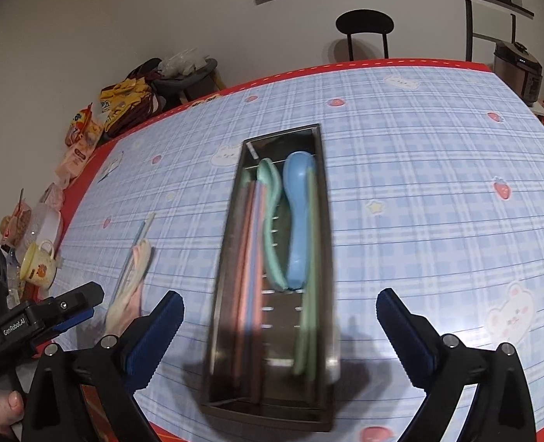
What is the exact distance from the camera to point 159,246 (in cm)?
29.2

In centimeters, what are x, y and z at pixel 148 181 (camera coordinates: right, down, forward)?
(-22.9, -7.3, 39.6)

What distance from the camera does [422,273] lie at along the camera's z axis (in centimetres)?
16.9

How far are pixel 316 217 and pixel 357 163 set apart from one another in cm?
9.1

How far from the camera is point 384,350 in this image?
0.491 ft

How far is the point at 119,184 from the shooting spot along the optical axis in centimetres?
44.5

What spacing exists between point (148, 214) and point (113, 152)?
0.422 metres

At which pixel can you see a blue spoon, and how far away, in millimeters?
(297, 213), 222 millimeters

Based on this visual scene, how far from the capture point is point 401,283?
173 millimetres

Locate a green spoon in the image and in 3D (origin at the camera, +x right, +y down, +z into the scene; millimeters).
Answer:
(268, 228), at (-3, 7, 223)

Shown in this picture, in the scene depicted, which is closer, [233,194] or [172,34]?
[233,194]

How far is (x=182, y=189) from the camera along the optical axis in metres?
0.341

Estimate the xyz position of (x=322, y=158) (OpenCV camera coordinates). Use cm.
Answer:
(4.8, -6.0, 22.1)

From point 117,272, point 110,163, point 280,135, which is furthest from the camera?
point 110,163

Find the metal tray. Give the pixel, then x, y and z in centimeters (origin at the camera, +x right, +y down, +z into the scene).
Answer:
(321, 166), at (4.6, -5.0, 21.6)

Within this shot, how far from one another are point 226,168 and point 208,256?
0.136 m

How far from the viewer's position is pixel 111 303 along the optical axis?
269 millimetres

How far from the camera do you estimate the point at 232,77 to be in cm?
113.5

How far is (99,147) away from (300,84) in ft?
2.575

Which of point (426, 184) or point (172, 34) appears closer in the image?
point (426, 184)
